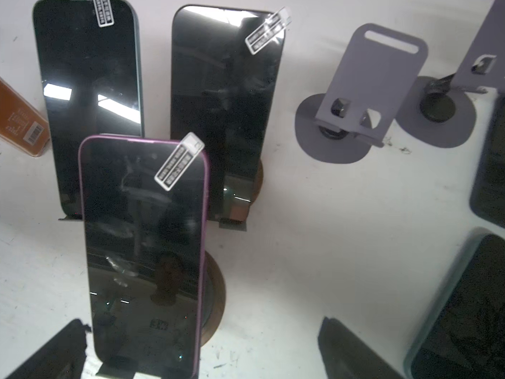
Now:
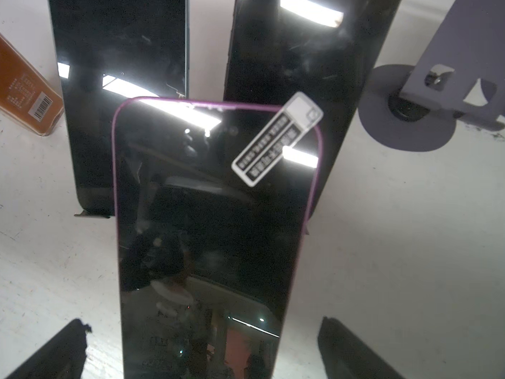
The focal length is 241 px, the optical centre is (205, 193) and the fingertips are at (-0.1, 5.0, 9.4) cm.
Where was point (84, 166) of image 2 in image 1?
[66, 179]
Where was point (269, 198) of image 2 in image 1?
[190, 201]
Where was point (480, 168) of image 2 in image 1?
[390, 175]
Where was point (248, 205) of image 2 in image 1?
[180, 207]
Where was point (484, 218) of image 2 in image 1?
[392, 216]
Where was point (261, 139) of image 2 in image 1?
[170, 160]
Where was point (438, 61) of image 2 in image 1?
[340, 94]
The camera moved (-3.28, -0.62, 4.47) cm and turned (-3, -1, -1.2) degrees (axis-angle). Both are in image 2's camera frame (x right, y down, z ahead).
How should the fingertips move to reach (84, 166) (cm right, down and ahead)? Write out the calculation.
Same point in image 1: (66, 179)
Lens distortion: small
With the camera's turn undone = (66, 179) rotated by (3, 1, 1.2) degrees = (71, 164)
Disparity in x = 71 - 84 = -13 px
Pixels from centre = 71 - 205 = -134 px
Depth = (focal length * move right - pixels from centre * move ahead) / disparity = (241 * (-3.28) - (-134) * 4.47) / (-13) = (-790.48 - (-598.98)) / (-13) = -191.5 / (-13) = 14.7 cm
Right of the camera = (x - centre x) * depth / focal length = (84 - 205) * 14.7 / 241 = -7.4 cm
Down from the camera = (y - centre y) * depth / focal length = (166 - 193) * 14.7 / 241 = -1.6 cm
Offset = (right, down, depth) - fingertips = (-7.4, -1.6, 14.7) - (-0.1, 5.0, 9.4) = (-7.3, -6.6, 5.3) cm
Between the fingers? no
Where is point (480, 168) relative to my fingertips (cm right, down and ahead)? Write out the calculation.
Same point in image 1: (390, 175)
Lens distortion: small
With the camera's turn undone = (390, 175) rotated by (3, 1, 1.2) degrees = (398, 166)
Disparity in x = 398 - 480 = -82 px
Pixels from centre = 398 - 205 = 193 px
Depth = (focal length * move right - pixels from centre * move ahead) / disparity = (241 * (-3.28) - 193 * 4.47) / (-82) = (-790.48 - 862.71) / (-82) = -1653.19 / (-82) = 20.2 cm
Right of the camera = (x - centre x) * depth / focal length = (480 - 205) * 20.2 / 241 = 23.0 cm
Down from the camera = (y - centre y) * depth / focal length = (168 - 193) * 20.2 / 241 = -2.1 cm
Offset = (right, down, depth) - fingertips = (23.0, -2.1, 20.2) - (-0.1, 5.0, 9.4) = (23.1, -7.1, 10.8) cm
Between the fingers? no
